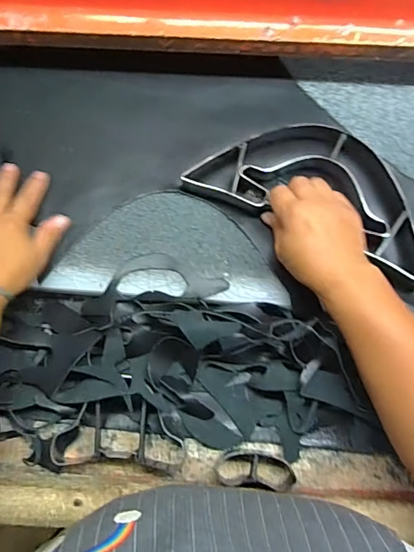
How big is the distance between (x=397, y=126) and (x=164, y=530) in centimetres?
48.7

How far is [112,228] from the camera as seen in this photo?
49.6 centimetres

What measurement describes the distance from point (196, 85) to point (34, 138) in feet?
0.683

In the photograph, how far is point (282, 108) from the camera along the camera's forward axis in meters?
0.526

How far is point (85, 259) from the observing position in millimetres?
489

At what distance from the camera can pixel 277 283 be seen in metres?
0.485

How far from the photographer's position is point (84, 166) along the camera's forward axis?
20.22 inches

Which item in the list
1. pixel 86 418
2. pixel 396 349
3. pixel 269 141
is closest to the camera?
pixel 396 349

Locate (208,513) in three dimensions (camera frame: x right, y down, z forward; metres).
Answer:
(0.001, 0.148, 0.276)

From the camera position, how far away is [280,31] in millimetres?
467

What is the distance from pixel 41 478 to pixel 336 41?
539mm

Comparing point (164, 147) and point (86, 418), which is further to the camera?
point (164, 147)

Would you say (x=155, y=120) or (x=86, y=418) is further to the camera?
(x=155, y=120)

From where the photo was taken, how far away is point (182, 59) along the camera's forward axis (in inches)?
21.37

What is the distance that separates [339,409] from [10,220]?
395 millimetres

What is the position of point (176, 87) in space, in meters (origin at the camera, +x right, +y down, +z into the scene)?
(-0.038, -0.236, 0.558)

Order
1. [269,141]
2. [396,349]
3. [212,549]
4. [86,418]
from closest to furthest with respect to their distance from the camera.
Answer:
[212,549] < [396,349] < [86,418] < [269,141]

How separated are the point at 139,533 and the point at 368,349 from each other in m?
0.242

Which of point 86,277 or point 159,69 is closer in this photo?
point 86,277

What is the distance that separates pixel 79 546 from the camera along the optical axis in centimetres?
25.9

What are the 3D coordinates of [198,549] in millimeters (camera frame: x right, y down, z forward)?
(-4, 147, 238)

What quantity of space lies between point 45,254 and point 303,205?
0.888ft

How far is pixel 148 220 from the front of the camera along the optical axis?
497 millimetres
